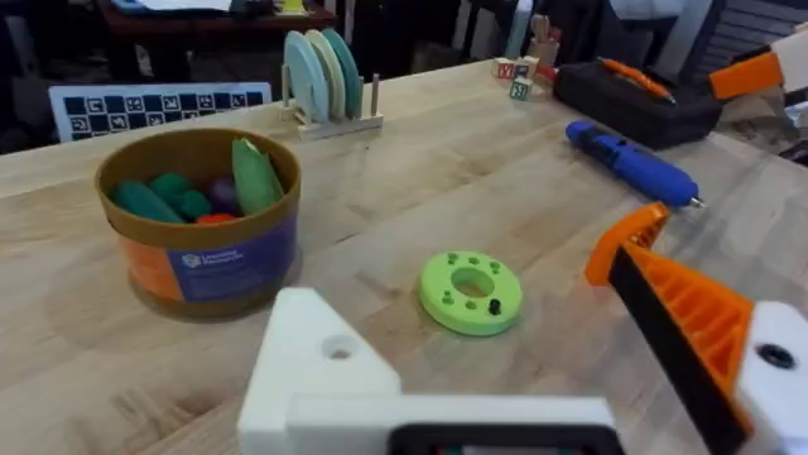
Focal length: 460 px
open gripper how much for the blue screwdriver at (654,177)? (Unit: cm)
The real width of the blue screwdriver at (654,177) is roughly 4.1cm.
